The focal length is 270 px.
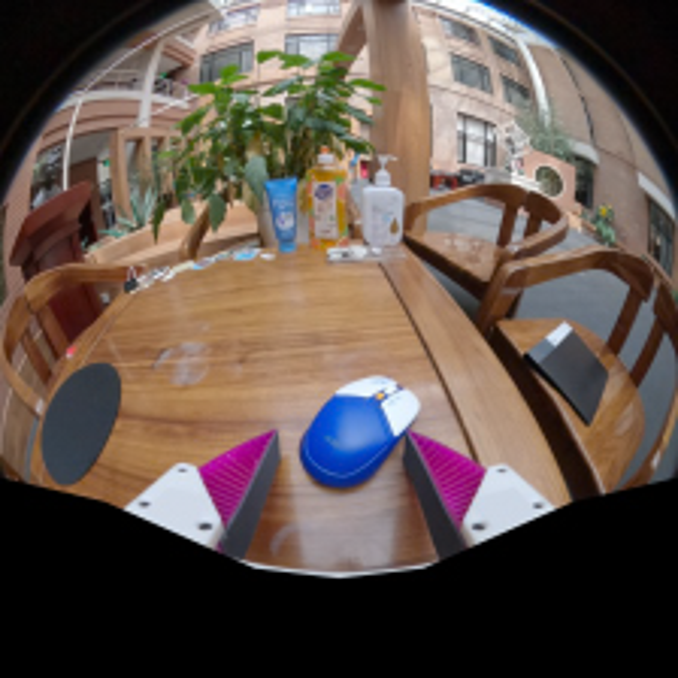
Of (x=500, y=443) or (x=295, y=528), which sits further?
(x=500, y=443)

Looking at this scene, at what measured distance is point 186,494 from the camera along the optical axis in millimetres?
76

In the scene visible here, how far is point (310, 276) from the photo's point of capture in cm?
43.6

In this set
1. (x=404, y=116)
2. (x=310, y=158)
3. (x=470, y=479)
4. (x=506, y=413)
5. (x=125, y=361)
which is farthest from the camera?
(x=404, y=116)

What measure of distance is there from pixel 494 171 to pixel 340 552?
6115mm

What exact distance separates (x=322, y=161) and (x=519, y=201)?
3.661 feet

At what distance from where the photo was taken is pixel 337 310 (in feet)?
1.154

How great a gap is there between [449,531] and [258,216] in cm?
103.3

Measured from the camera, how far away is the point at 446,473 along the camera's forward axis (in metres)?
0.108

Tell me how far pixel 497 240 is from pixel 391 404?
1370 mm

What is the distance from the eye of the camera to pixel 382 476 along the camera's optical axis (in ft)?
0.578

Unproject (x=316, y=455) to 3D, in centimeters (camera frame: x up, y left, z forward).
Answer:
(-8.0, 1.6, 16.8)

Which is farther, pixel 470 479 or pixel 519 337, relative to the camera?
pixel 519 337

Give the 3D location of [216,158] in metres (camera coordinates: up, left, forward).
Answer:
(0.642, 0.440, 0.704)

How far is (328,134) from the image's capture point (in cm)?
67.3

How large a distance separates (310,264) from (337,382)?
29.3cm

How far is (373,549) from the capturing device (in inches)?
5.16

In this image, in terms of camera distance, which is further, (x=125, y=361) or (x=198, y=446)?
(x=125, y=361)

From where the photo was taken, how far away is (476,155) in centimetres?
486.4

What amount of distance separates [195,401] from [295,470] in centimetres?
12.8

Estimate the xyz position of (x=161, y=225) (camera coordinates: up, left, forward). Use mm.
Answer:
(939, 1478, 1680)

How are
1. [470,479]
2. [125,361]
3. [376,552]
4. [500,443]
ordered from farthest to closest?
[125,361] > [500,443] > [376,552] > [470,479]

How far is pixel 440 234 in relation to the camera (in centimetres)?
118.8
